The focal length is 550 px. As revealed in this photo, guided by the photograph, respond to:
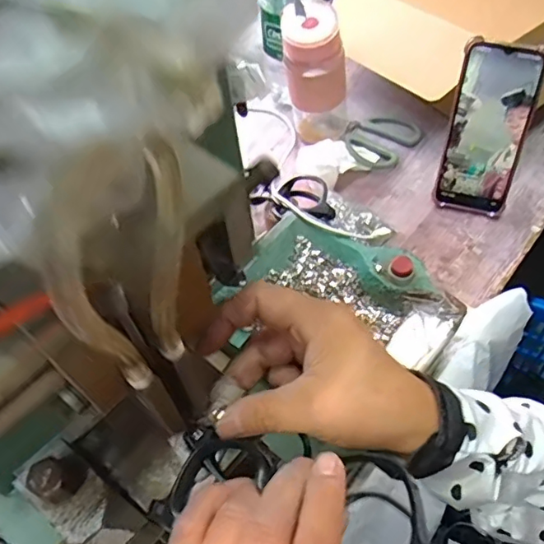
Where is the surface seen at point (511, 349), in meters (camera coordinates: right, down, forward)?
(0.248, 0.080, 0.542)

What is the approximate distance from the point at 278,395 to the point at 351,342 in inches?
1.70

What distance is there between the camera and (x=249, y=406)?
10.51 inches

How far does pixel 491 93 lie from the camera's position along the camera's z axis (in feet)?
1.794

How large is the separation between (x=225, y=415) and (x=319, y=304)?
71 mm

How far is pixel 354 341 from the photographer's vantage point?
261mm

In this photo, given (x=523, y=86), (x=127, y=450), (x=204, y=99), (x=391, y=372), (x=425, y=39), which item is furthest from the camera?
(x=425, y=39)

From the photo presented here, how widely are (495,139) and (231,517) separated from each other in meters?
0.487

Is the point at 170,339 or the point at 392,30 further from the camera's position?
the point at 392,30

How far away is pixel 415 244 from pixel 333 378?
1.220ft

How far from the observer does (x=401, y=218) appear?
0.612 meters

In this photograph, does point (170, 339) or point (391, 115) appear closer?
point (170, 339)

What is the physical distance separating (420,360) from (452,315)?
5.0 centimetres

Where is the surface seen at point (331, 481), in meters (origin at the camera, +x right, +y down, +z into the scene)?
(0.024, 0.085, 0.214)

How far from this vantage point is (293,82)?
622 mm

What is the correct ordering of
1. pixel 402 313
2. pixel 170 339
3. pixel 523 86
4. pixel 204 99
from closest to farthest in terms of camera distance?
pixel 204 99 → pixel 170 339 → pixel 402 313 → pixel 523 86

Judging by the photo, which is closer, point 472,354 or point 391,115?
point 472,354

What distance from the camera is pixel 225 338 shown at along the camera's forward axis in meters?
0.271

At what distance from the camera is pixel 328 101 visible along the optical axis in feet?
2.089

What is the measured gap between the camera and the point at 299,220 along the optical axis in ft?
1.727

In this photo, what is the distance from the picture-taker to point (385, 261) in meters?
0.488

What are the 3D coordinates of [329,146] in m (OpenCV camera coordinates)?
(0.069, -0.141, 0.644)

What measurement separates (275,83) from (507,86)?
0.305m
